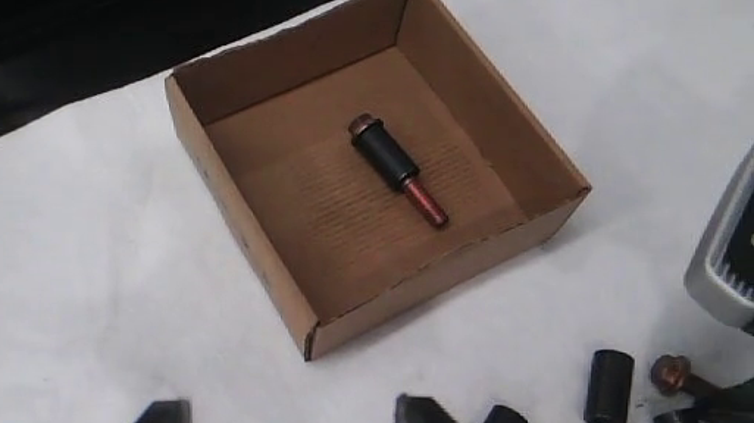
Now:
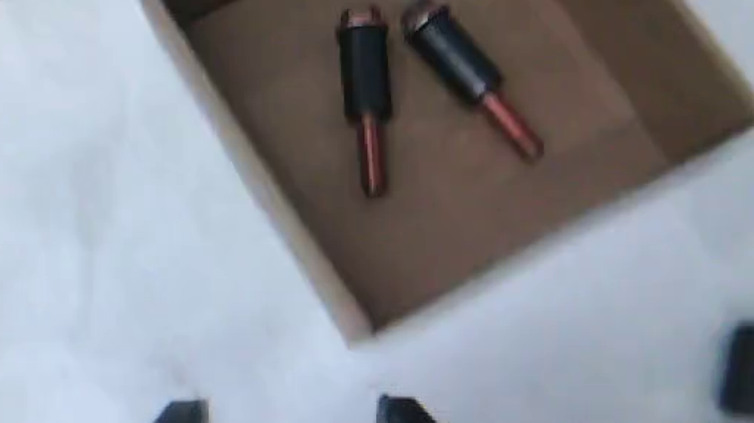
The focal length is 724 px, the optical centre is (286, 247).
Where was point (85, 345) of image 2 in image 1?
[104, 347]
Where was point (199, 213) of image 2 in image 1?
[198, 258]
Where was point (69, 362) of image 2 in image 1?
[91, 358]
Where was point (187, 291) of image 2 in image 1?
[185, 312]
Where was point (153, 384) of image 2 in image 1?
[153, 378]
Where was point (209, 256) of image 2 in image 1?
[203, 288]
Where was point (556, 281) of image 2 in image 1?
[461, 319]
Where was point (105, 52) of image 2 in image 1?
[139, 147]
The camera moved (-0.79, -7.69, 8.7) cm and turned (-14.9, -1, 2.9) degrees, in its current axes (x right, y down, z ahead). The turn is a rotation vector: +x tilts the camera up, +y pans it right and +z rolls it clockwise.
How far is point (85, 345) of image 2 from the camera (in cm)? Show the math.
Same point in image 1: (104, 347)
Lens distortion: small
Corrected for the turn = (104, 347) rotated by (14.9, 1, -2.9) degrees = (119, 166)
Disparity in y = 166 - 345 = -179 px
Pixels from centre = 166 - 247 = -81 px
Depth = (focal length · move down - pixels from centre · move ahead) / disparity = (724 · (-7.69) - (-81) · 8.7) / (-179) = (-5567.56 - (-704.7)) / (-179) = -4862.86 / (-179) = 27.2 cm
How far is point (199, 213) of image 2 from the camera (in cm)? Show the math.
Same point in image 1: (198, 258)
Lens distortion: small
Corrected for the turn = (198, 258) rotated by (14.9, 1, -2.9) degrees = (204, 71)
Disparity in y = 71 - 213 = -142 px
Pixels from centre = 71 - 247 = -176 px
Depth = (focal length · move down - pixels from centre · move ahead) / disparity = (724 · (-7.69) - (-176) · 8.7) / (-142) = (-5567.56 - (-1531.2)) / (-142) = -4036.36 / (-142) = 28.4 cm
